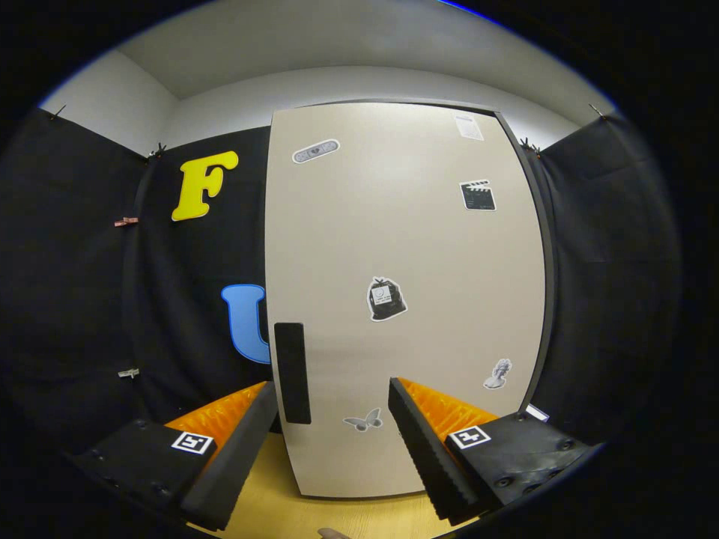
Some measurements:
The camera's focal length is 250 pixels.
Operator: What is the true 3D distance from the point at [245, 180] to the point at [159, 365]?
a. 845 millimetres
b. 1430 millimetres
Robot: a
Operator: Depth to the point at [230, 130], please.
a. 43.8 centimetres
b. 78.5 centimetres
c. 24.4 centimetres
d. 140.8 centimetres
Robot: b
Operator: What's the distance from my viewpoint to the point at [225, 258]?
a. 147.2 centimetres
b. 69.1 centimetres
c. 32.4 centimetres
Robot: b
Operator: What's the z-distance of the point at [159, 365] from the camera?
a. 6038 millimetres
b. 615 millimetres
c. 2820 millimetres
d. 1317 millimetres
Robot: b
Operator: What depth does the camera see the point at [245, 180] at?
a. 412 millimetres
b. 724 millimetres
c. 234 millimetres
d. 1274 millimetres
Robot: b
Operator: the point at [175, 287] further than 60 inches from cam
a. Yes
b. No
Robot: b
